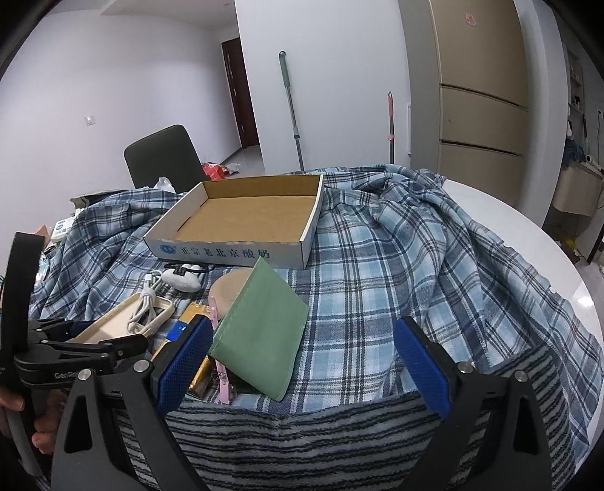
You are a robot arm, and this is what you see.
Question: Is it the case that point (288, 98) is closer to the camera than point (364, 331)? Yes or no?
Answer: No.

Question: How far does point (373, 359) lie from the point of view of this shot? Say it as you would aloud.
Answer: Seventeen centimetres.

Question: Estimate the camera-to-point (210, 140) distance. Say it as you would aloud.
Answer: Two hundred eighty-eight centimetres.

